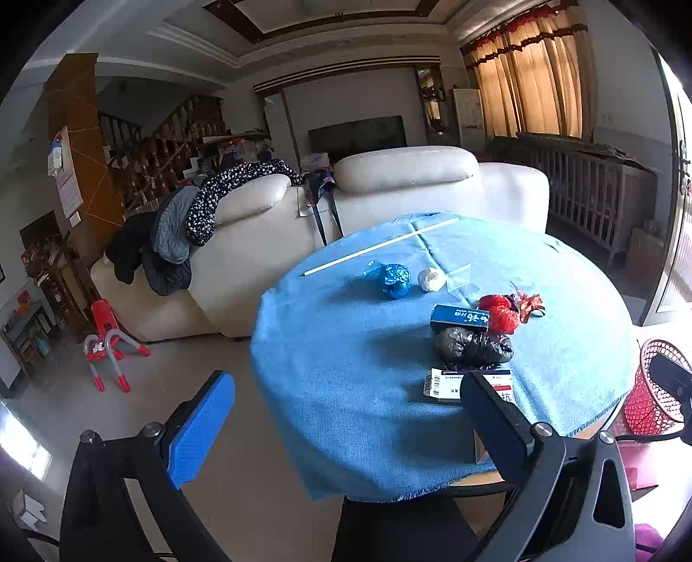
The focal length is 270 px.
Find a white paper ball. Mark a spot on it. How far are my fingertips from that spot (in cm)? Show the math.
Where the fingertips would meet: at (345, 366), depth ≈ 13.1 cm
White paper ball: at (431, 279), depth ≈ 51.4 cm
Ahead = object depth - fingertip depth = 51.4 - 13.1 = 38.3 cm
Right of the fingertips ≈ 17.3 cm
Down from the fingertips ≈ -6.9 cm
Distance = √(ahead² + right² + down²) = √(38.3² + 17.3² + (-6.9)²) = 42.6 cm
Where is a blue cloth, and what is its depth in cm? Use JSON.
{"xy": [342, 356], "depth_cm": 42.9}
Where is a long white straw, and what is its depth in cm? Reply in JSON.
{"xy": [455, 219], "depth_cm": 85.6}
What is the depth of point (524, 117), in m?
2.351
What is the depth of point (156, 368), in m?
1.404
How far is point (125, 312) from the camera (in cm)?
134.5
